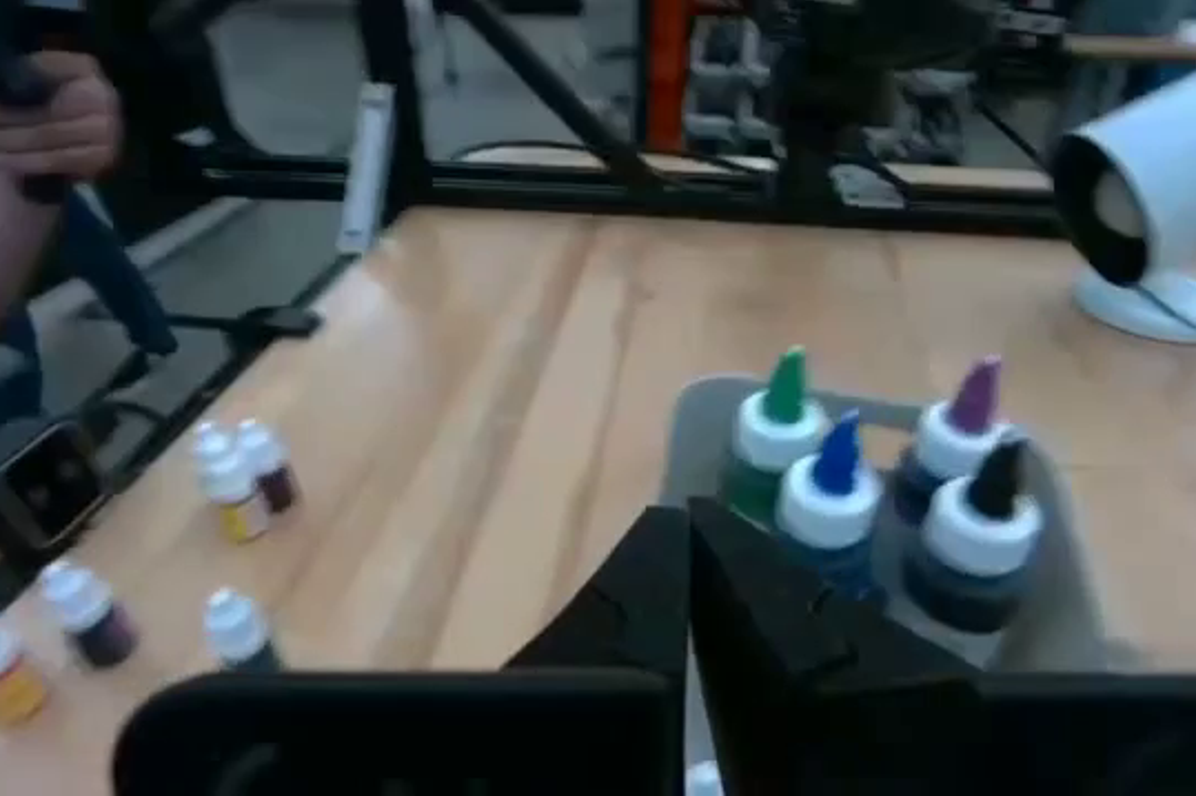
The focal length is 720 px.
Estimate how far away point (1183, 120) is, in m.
0.413
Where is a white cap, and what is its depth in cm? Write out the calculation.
Pixel: (238, 630)
Opposite edges: (218, 593), (249, 657)
Apparent span = √((249 - 218)² + (657 - 593)²) = 71 px
Real span ≈ 2.5 cm
Depth = focal length · real span / apparent span = 720 · 2.5 / 71 = 25.4 cm
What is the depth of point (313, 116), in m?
3.205
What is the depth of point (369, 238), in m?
0.598
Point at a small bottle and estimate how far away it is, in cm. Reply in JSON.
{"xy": [94, 621], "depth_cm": 26.4}
